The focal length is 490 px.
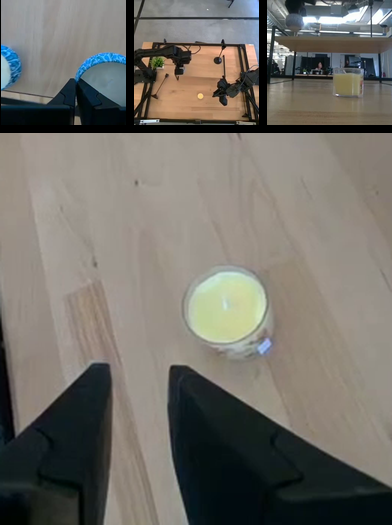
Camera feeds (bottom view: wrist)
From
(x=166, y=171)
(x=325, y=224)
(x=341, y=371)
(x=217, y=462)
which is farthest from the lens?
(x=166, y=171)

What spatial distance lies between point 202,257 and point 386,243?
11.6cm

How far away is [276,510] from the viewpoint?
0.06 meters

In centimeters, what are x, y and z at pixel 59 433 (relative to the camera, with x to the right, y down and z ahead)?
(-2.0, 1.5, 7.0)

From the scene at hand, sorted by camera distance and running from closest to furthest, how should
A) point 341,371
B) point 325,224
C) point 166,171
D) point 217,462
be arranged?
1. point 217,462
2. point 341,371
3. point 325,224
4. point 166,171

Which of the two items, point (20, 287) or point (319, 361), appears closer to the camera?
point (319, 361)

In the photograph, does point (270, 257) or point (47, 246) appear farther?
point (47, 246)

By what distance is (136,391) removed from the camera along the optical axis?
34.0 cm

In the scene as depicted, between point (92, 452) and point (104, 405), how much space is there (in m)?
0.01

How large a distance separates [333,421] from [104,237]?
8.40 inches

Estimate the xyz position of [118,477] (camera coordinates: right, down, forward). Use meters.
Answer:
(-0.052, 0.098, 0.325)

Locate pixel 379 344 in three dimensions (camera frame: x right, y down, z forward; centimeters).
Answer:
(10.4, 0.8, 31.1)

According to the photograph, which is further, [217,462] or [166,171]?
[166,171]

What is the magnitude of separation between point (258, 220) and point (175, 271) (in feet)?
0.22

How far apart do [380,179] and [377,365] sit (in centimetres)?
12.5

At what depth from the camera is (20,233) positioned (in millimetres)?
414

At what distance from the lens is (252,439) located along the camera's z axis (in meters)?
0.07

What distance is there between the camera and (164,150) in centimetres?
39.8

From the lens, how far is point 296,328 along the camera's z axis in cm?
32.6

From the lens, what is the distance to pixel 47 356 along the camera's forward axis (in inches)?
14.46

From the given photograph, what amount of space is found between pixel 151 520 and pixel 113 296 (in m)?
0.16

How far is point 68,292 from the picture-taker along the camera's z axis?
0.38 metres

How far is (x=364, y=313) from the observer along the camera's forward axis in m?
0.32
